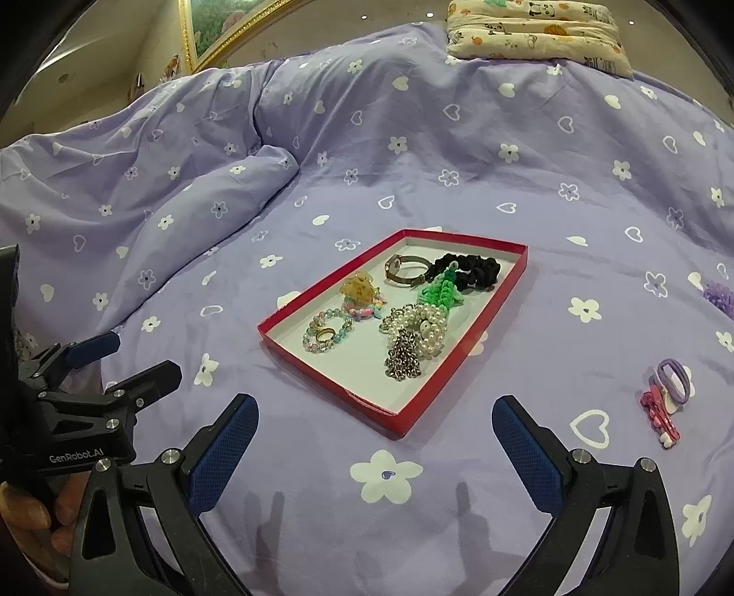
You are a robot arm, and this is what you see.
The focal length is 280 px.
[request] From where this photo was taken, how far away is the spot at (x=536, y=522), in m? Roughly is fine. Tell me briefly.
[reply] The spot at (x=536, y=522) lies at roughly 0.11m from the camera.
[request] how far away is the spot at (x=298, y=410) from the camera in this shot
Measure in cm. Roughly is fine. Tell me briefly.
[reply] The spot at (x=298, y=410) is at a depth of 21cm.
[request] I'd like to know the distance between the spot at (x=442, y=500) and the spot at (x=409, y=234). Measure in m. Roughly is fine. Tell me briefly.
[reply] The spot at (x=442, y=500) and the spot at (x=409, y=234) are 0.39m apart.
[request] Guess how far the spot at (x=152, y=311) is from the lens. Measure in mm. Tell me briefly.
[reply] Looking through the camera, the spot at (x=152, y=311) is about 430mm away.
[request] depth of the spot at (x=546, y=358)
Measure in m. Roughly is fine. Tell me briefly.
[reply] Measured from the camera, the spot at (x=546, y=358) is 0.22m away.
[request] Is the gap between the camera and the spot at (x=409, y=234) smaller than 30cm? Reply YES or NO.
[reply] NO
